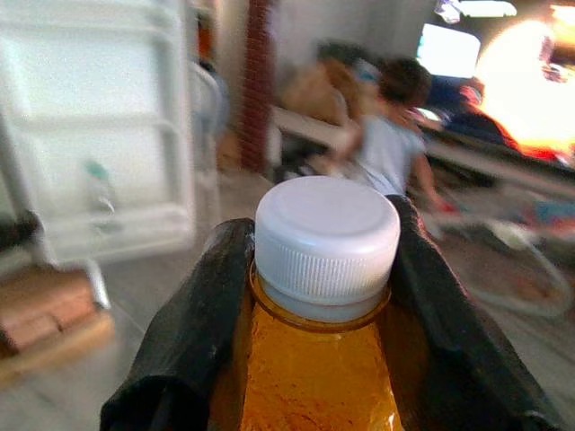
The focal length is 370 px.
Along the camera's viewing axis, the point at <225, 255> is 2.8 in out.
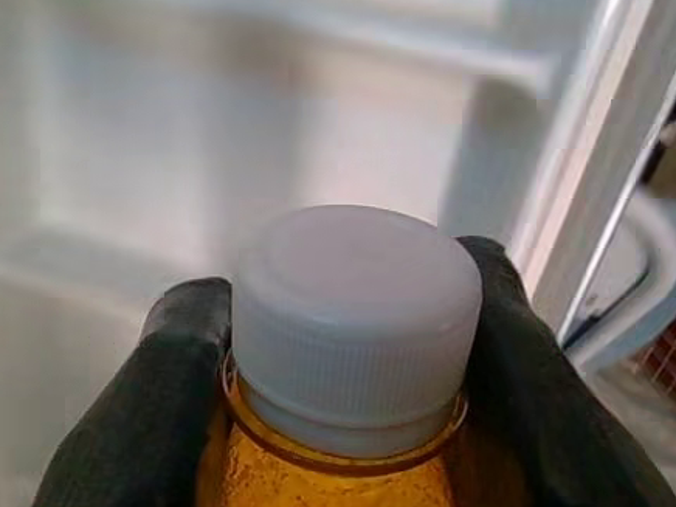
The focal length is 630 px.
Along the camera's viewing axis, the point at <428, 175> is 13.7 in out.
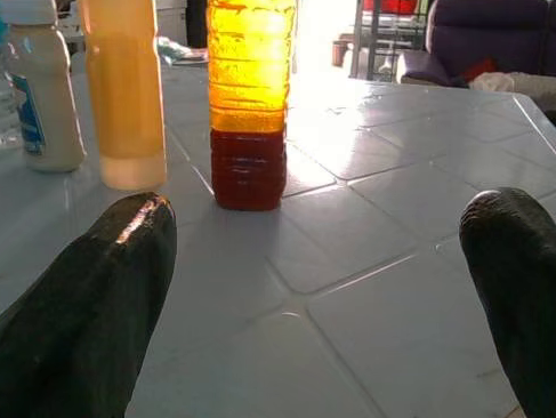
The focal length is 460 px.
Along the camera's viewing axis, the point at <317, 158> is 17.6 in out.
